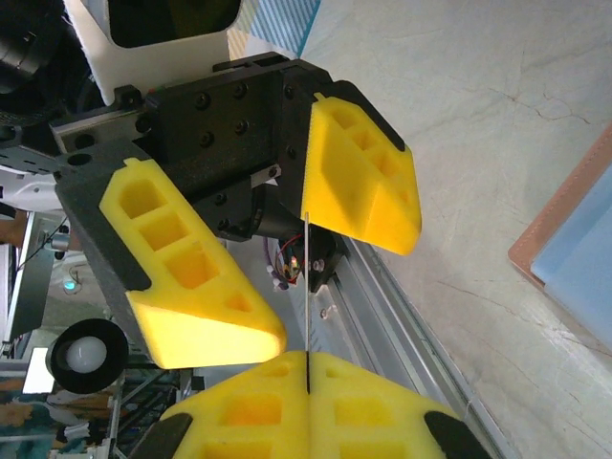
<question>quick q: the spot at (501, 74) farther from cam than the spot at (197, 316)?</question>
<answer>yes</answer>
<question>what depth is the spot at (351, 411) at
(Unit: centimetres) Round it.</question>
<answer>I'd say 7 cm.</answer>
<question>How far from the camera would you say the spot at (416, 55) is (centimetres)? Round it.</question>
<answer>33 cm or so.</answer>
<question>I want to know how far the spot at (555, 278) is from the camera. (Unit: centimetres) Round it.</question>
<answer>The camera is 18 cm from the spot at (555, 278).</answer>
<question>Between the spot at (214, 95) and the spot at (555, 278), what's the distance (centimetres)? Round it.</question>
<answer>It's about 17 cm.</answer>
<question>How far does the spot at (214, 95) lie from the point of view of this shot (centimetres)? Round it.</question>
<answer>Somewhere near 14 cm.</answer>
<question>Please compute the straight-line distance between the spot at (600, 336) and the spot at (501, 74). (Unit: centimetres) Round it.</question>
<answer>Roughly 17 cm.</answer>
